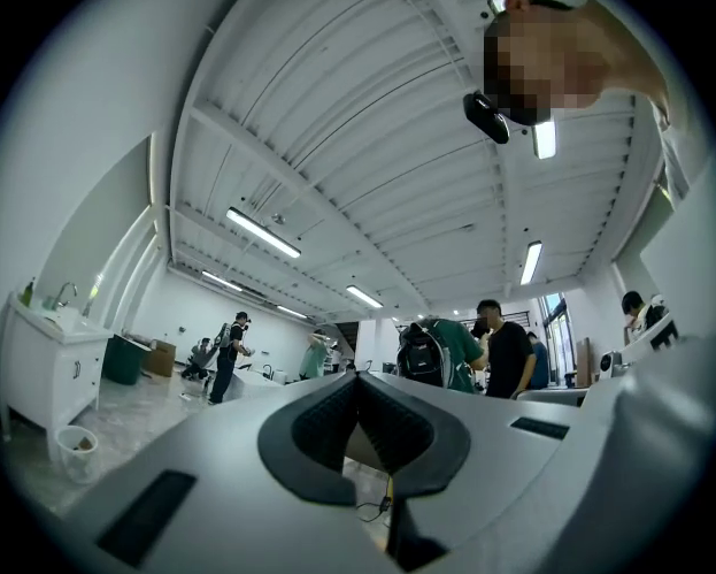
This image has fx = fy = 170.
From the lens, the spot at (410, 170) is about 1.5 meters away.
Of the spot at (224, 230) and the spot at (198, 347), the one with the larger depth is the spot at (198, 347).
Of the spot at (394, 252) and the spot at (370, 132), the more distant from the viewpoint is the spot at (394, 252).
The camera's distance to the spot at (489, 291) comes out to 3.5 meters.
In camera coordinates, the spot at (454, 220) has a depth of 2.0 meters.
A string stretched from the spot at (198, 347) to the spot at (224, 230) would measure 2.9 meters.
